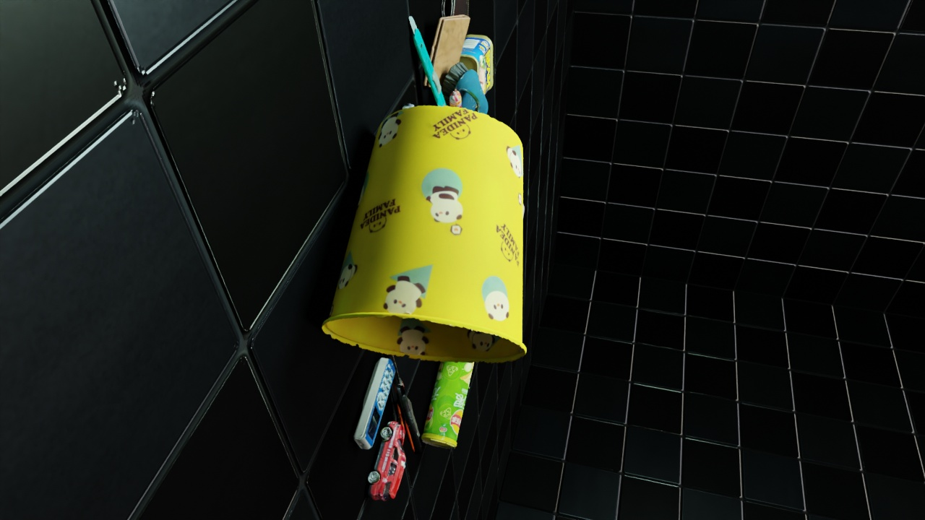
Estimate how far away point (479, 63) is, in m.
1.10
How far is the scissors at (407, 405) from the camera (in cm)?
102.3
